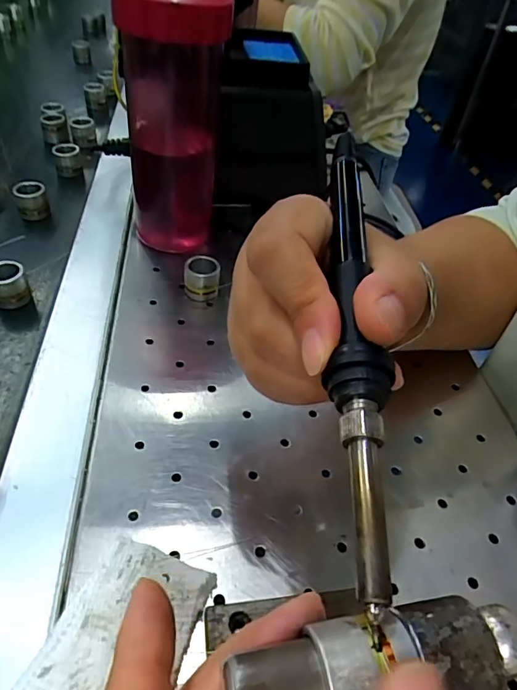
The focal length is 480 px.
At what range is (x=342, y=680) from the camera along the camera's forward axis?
0.109 metres

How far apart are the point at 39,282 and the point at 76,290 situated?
31mm

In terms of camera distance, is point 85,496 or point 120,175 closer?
point 85,496

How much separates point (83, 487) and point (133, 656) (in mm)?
134

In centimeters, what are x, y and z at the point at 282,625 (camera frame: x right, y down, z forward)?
(0.6, 7.2, 12.2)

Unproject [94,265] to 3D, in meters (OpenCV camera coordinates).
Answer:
(-0.124, -0.060, 0.359)

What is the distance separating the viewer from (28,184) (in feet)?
1.324

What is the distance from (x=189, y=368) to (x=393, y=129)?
82.1 cm

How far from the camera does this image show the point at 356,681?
108mm

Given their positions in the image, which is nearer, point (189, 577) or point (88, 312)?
point (189, 577)

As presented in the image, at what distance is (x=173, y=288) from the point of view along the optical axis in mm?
348

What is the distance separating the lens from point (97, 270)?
0.355 meters

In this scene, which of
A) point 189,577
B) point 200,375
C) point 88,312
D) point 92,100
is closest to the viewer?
point 189,577

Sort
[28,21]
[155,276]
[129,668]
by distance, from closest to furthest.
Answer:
[129,668] < [155,276] < [28,21]

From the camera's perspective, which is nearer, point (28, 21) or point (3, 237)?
point (3, 237)

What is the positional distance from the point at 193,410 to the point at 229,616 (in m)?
0.114

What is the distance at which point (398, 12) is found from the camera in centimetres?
64.3

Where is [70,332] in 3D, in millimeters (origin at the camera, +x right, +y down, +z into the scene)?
(-121, -8, 306)

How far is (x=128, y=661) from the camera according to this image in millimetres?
110

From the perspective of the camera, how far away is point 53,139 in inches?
21.30

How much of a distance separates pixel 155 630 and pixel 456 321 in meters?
0.237

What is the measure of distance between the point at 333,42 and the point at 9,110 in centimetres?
44.8

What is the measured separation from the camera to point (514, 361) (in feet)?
1.025
